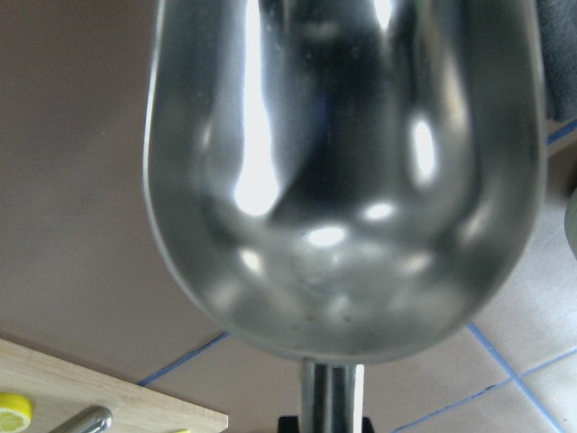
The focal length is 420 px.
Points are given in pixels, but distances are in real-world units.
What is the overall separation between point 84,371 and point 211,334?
5.55 inches

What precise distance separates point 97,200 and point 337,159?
0.836 feet

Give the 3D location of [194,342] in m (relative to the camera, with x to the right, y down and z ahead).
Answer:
(-0.102, 0.137, 0.448)

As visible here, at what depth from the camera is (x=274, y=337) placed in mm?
108

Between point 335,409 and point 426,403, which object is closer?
point 335,409

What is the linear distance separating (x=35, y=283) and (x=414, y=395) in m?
0.514

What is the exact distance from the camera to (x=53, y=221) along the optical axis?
1.060ft

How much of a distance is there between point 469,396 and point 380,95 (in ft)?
2.134

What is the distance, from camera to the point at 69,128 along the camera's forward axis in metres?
0.277

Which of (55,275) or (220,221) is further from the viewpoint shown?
(55,275)

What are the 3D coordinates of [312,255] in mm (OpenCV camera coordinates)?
(6, 11, 112)

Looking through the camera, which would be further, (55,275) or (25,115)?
(55,275)

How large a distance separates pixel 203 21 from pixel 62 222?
0.848 feet

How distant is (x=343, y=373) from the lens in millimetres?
109

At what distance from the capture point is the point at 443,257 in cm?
12.0

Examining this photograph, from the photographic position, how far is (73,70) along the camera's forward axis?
254 millimetres

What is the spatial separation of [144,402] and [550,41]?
52.2cm

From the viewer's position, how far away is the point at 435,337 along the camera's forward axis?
0.116 m

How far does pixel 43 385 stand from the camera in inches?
16.90

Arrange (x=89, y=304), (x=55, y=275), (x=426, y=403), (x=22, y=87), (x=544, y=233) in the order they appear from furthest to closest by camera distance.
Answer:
(x=426, y=403) → (x=544, y=233) → (x=89, y=304) → (x=55, y=275) → (x=22, y=87)

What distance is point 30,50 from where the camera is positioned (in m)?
0.243

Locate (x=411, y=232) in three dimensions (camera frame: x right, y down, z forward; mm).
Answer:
(34, 5, 118)

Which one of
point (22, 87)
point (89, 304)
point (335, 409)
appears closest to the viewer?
point (335, 409)
